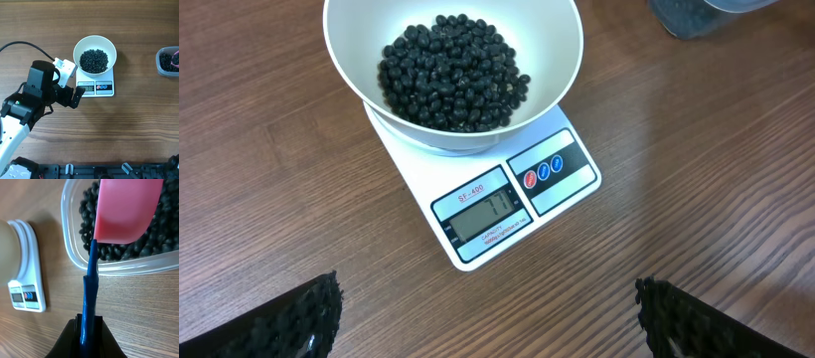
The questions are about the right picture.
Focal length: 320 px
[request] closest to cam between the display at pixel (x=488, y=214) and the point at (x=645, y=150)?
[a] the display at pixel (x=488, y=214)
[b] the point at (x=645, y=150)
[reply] a
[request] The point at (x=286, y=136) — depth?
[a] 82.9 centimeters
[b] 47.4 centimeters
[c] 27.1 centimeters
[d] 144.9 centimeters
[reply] c
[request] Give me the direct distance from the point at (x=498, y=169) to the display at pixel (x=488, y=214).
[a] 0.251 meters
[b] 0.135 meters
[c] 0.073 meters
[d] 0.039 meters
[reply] d
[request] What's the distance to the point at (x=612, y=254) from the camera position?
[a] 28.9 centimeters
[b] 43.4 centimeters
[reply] a
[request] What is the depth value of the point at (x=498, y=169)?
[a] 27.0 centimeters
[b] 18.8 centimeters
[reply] a
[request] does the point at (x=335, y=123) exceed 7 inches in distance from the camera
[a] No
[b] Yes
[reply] b
